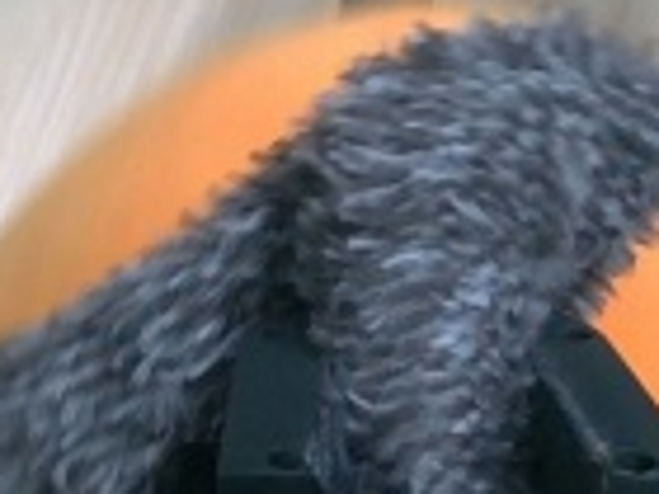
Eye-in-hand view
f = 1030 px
How much distance separates the camera from point (x=261, y=25)? (in centimetres) Answer: 30.0 cm
How much extra depth does the orange ball seen at (x=105, y=199) have over point (x=600, y=110)? (in centimetres) Answer: 3.6 cm
Report the depth value at point (x=557, y=44). (in centimetres) Answer: 11.5 cm
camera to point (x=440, y=355) distance pls
(in centimetres) Answer: 9.0 cm
I need to know which of point (x=633, y=91) and point (x=411, y=359) is farther from the camera. Answer: point (x=633, y=91)
Tell me the distance from the camera to point (x=364, y=256). (in centimetres) Answer: 9.6 cm
